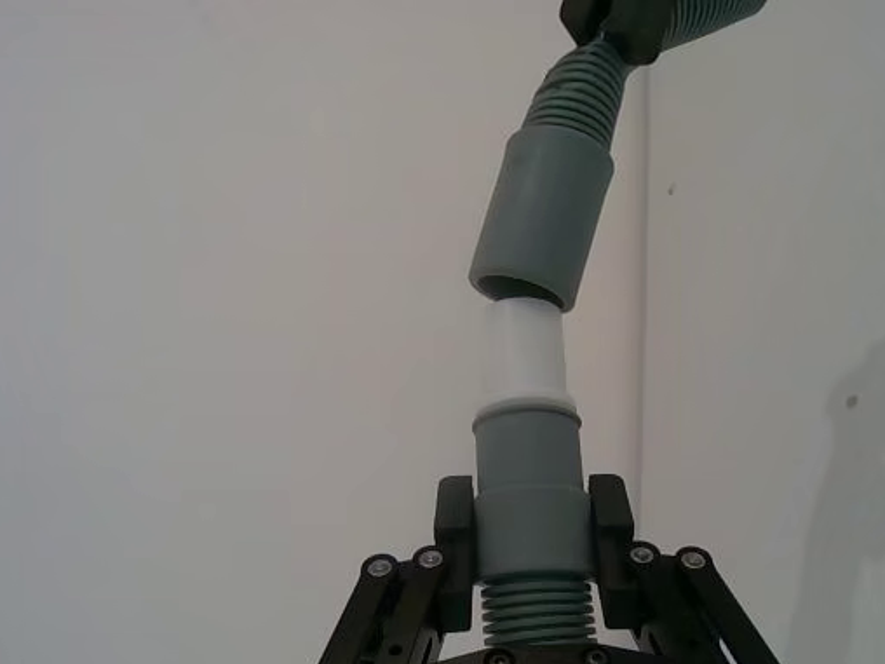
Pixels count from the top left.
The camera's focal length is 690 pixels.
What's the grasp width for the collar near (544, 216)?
about 1.1 inches

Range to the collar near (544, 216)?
about 6.6 inches

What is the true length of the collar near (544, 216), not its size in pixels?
about 2.7 inches

